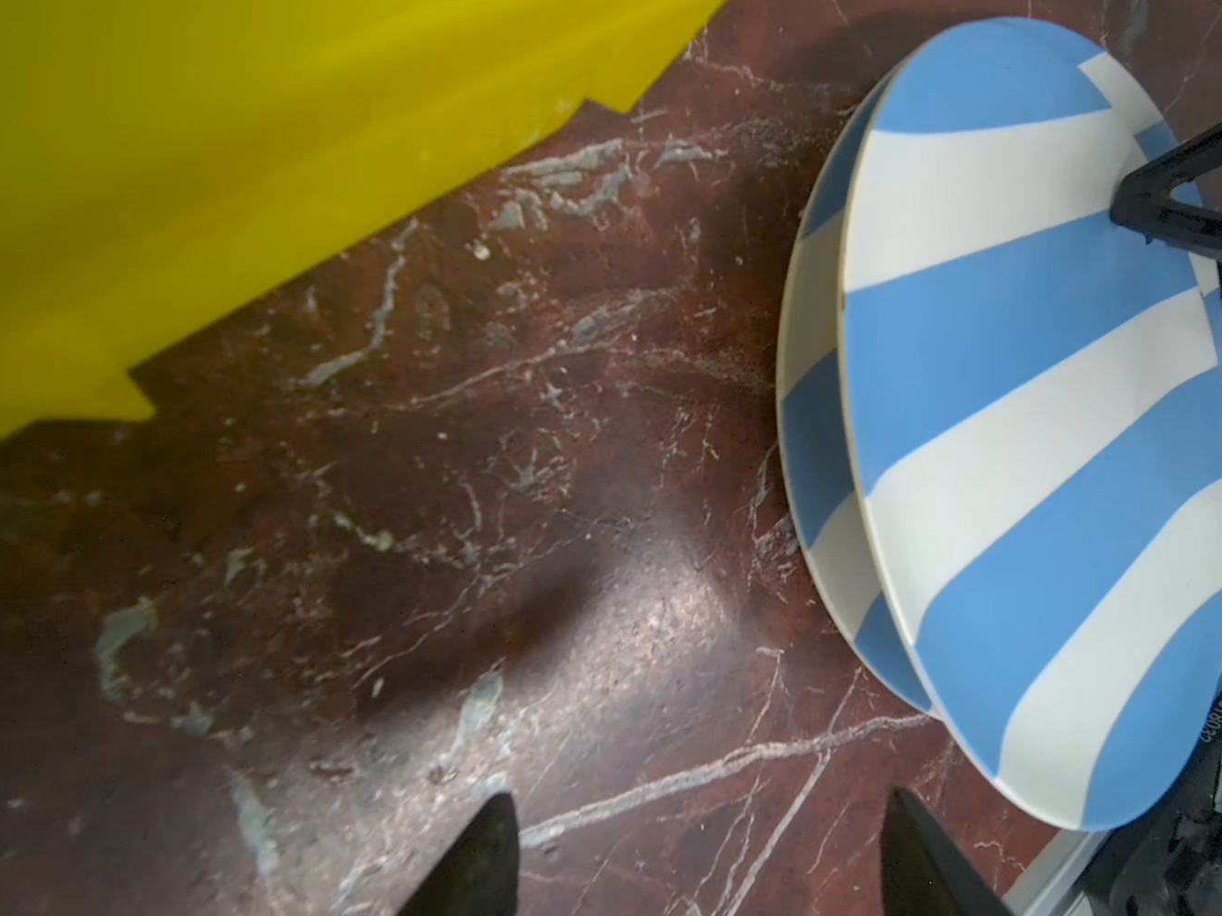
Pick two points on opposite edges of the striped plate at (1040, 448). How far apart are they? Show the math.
Real size ≈ 20.0 cm
Opposite edges: (1002, 19), (1071, 827)
Size in the image = √((1071 - 1002)² + (827 - 19)²) = 811 px
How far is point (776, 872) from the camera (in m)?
0.175
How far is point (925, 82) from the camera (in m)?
0.149
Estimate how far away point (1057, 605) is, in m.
0.173
